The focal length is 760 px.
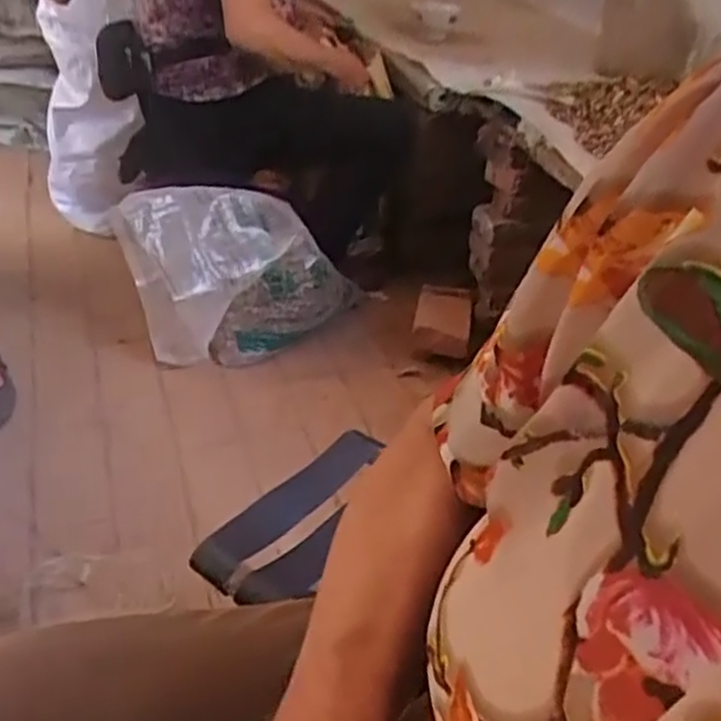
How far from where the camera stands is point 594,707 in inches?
7.91

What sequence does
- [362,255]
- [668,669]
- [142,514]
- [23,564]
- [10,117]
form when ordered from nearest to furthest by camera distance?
[668,669], [23,564], [142,514], [362,255], [10,117]

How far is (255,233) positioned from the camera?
1.440 meters

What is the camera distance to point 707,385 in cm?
21.5

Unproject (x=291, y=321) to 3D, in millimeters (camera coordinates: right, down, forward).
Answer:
(-141, -80, 1568)

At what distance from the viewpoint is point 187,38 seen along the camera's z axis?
5.033ft

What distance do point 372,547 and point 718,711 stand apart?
0.188 metres

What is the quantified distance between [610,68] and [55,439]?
1.483m

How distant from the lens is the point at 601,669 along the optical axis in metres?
0.204

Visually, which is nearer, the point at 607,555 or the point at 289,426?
the point at 607,555

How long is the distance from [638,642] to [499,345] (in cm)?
14.2

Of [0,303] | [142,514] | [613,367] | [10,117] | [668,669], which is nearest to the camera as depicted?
[668,669]

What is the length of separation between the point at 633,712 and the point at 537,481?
7.5 centimetres

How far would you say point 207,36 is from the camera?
1545 millimetres

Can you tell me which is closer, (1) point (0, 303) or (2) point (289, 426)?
(2) point (289, 426)

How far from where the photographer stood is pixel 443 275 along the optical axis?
2.097m

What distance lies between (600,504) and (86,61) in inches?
71.07

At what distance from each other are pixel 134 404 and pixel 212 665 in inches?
41.63

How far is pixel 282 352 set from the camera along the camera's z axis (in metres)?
1.564

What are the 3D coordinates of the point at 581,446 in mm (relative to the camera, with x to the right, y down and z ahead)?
(70, 27, 243)

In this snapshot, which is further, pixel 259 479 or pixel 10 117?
pixel 10 117

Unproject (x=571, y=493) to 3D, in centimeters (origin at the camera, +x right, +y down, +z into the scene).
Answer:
(6.6, 4.2, 24.0)

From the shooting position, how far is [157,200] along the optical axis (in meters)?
1.377
